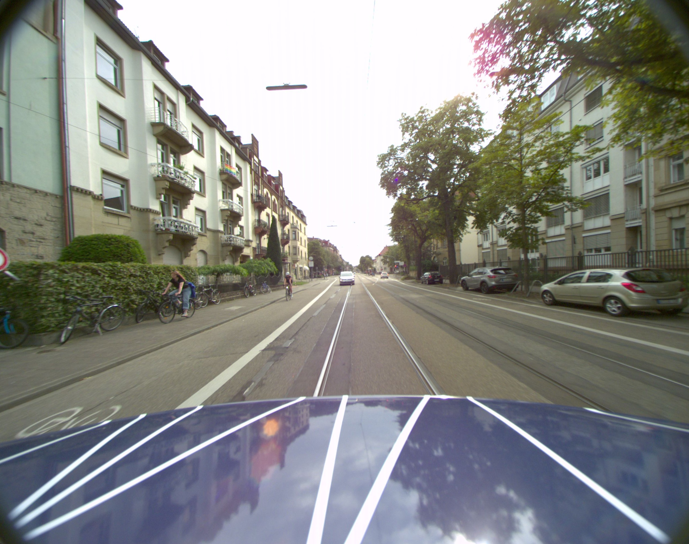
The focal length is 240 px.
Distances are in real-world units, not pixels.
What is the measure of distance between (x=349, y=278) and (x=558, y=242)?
2051 centimetres

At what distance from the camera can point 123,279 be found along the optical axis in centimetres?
747

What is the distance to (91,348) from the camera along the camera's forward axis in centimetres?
577

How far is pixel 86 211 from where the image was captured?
1173 cm

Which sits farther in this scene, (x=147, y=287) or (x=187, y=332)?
(x=147, y=287)

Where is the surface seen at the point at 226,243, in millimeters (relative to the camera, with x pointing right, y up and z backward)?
(-11881, 3066, -23980)

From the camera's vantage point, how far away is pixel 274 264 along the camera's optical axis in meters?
24.0

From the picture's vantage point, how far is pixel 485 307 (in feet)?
32.9

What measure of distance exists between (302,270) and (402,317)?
53170mm

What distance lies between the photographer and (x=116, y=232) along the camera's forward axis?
44.1 feet

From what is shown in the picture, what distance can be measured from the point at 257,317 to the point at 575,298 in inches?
466

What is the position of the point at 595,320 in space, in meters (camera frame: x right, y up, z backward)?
(7.62, -1.40, -7.38)

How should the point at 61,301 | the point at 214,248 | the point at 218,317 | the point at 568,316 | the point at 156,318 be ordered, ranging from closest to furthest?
the point at 61,301, the point at 156,318, the point at 568,316, the point at 218,317, the point at 214,248

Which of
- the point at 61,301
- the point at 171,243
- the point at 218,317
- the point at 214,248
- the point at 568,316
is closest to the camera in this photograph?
the point at 61,301

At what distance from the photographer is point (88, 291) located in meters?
6.51

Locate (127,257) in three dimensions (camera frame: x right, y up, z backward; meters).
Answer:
(-7.83, 0.63, -8.69)

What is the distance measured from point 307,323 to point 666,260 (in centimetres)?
2179

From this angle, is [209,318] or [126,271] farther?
[209,318]

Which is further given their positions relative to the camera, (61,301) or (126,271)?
(126,271)

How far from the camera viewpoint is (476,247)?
4407 centimetres

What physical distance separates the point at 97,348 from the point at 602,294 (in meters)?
14.3

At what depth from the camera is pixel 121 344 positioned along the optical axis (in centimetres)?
612

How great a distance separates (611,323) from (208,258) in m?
25.1
